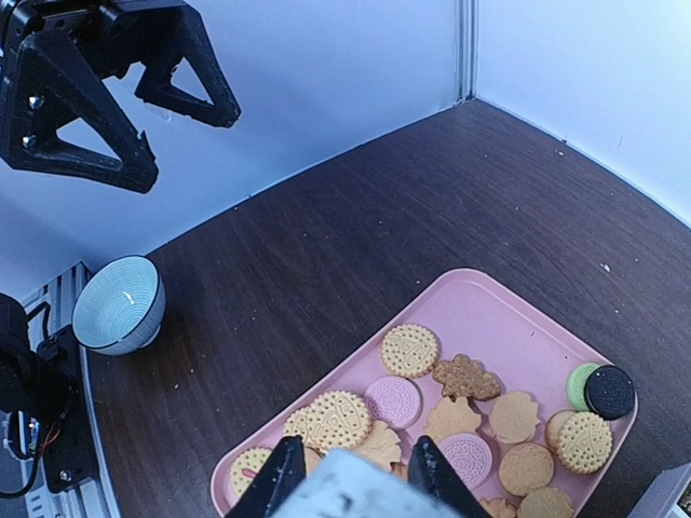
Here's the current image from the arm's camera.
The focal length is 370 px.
1. If you kept only the pixel columns with index above width / 2, would the part of the pink tray at (478, 318) still be visible?
Yes.
2. Would the part of the pink tray at (478, 318) survive a crop that discards the right half of the image?
No.
